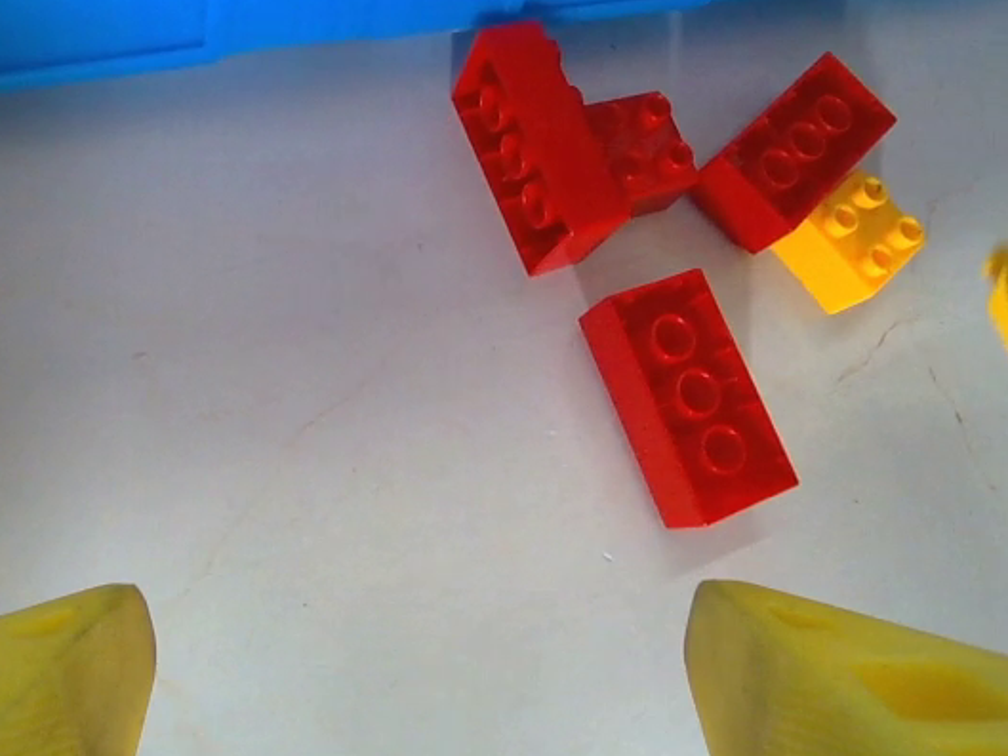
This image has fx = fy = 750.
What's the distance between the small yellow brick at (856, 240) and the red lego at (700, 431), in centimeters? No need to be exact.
9 centimeters

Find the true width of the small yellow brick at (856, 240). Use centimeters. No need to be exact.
4 centimeters

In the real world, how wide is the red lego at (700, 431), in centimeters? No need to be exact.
4 centimeters

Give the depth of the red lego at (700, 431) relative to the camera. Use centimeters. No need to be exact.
20 centimeters

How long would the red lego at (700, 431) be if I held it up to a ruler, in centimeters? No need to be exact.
6 centimeters

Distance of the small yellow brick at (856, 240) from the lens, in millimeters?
225 millimeters

